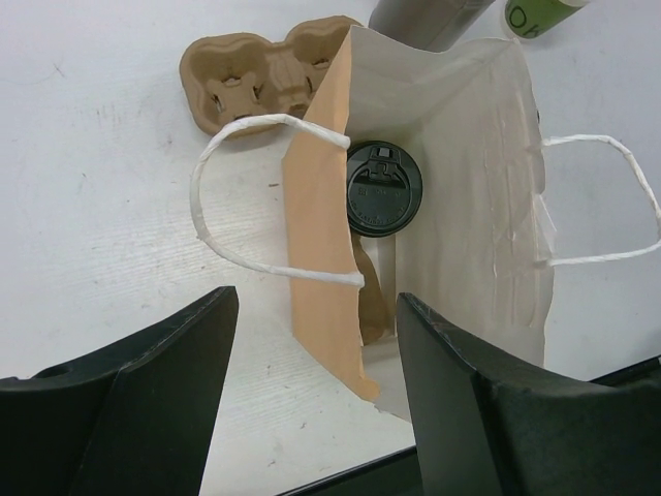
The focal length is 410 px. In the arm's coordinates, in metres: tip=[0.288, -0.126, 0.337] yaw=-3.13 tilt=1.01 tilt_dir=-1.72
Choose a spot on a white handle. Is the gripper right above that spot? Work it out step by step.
White handle: pixel (332, 136)
Going straight down, the gripper lands at: (257, 296)
Offset right in the image: about 0.017 m
Offset up in the image: about 0.081 m
Image right, in the arm's axes = (cos(yaw), sin(yaw)) = (cos(-3.13), sin(-3.13)) = (-1.000, -0.012)
Image up, in the arm's axes = (-sin(yaw), cos(yaw)) = (0.012, -1.000)
Move = offset right * image right + offset up * image up = 0.017 * (-1.000, -0.012) + 0.081 * (0.012, -1.000) = (-0.016, -0.081) m
Target = tip + move = (0.288, -0.126) + (-0.016, -0.081) = (0.272, -0.207) m
Distance to move = sqrt((-0.016)^2 + (-0.081)^2) = 0.083 m
Lined up (within 0.02 m)? 0.083 >= 0.02, so no
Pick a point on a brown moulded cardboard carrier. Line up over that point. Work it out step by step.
Brown moulded cardboard carrier: pixel (240, 74)
Going straight down, the gripper lands at: (257, 296)
Offset right in the image: about -0.028 m
Offset up in the image: about 0.248 m
Image right, in the arm's axes = (cos(yaw), sin(yaw)) = (cos(-3.13), sin(-3.13)) = (-1.000, -0.012)
Image up, in the arm's axes = (-sin(yaw), cos(yaw)) = (0.012, -1.000)
Move = offset right * image right + offset up * image up = -0.028 * (-1.000, -0.012) + 0.248 * (0.012, -1.000) = (0.031, -0.248) m
Target = tip + move = (0.288, -0.126) + (0.031, -0.248) = (0.319, -0.374) m
Distance to move = sqrt(0.031^2 + (-0.248)^2) = 0.250 m
Lined up before the move (within 0.02 m)? 0.250 >= 0.02, so no
